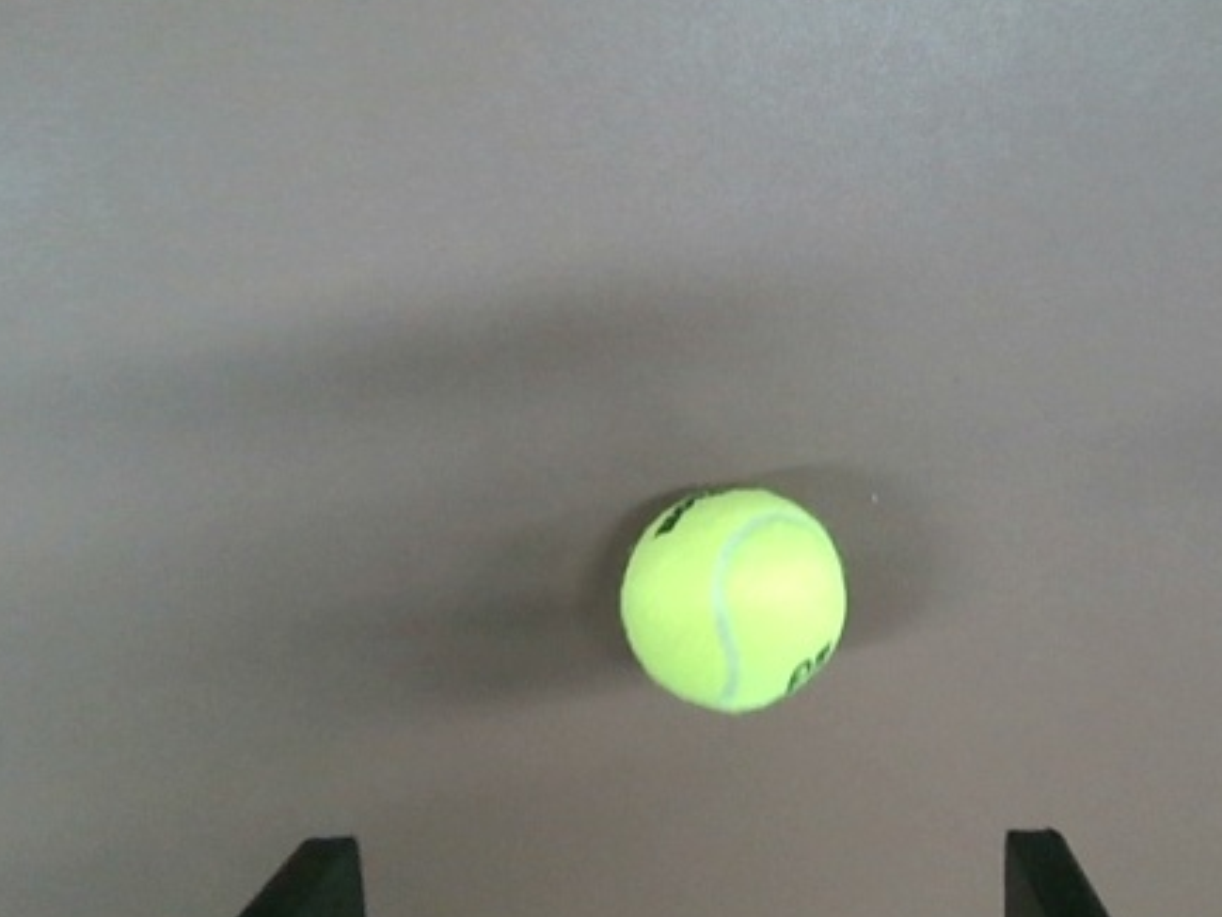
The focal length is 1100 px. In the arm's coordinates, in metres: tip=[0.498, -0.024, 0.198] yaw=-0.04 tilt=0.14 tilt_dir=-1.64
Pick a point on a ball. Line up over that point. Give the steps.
Ball: at (737, 602)
Spot straight below the gripper: (719, 493)
Error right in the image ≈ 0.006 m
Error up in the image ≈ -0.025 m
Image right, in the arm's axes = (cos(yaw), sin(yaw)) = (cos(-0.04), sin(-0.04)) = (0.999, -0.040)
Image up, in the arm's axes = (-sin(yaw), cos(yaw)) = (0.040, 0.999)
Move = error right × image right + error up × image up = 0.006 × (0.999, -0.040) + (-0.025) × (0.040, 0.999) = (0.005, -0.025) m
Target = tip + move = (0.498, -0.024) + (0.005, -0.025) = (0.503, -0.049) m
Length of the move = √(0.005² + (-0.025)²) = 0.025 m
Lined up to begin with (within 0.02 m)? 0.025 ≥ 0.02, so no
